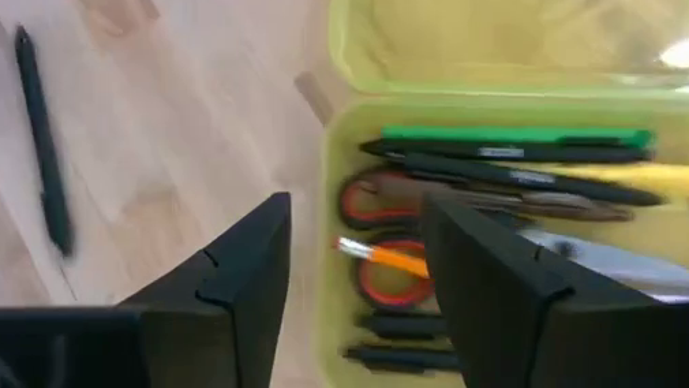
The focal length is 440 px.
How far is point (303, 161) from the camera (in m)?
0.25
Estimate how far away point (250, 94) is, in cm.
26.2
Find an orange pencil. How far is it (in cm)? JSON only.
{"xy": [373, 253], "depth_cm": 22.5}
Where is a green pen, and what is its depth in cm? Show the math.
Pixel: (631, 137)
Edge pixels: (382, 129), (654, 139)
Size in the image = √((654 − 382)² + (139 − 129)²) = 272 px
Real size ≈ 14.3 cm
Distance from the camera = focal length × real size / size in the image = 440 × 14.3 / 272 = 23.1 cm
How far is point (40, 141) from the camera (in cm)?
25.8
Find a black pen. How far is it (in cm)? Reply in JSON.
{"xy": [55, 204], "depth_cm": 25.0}
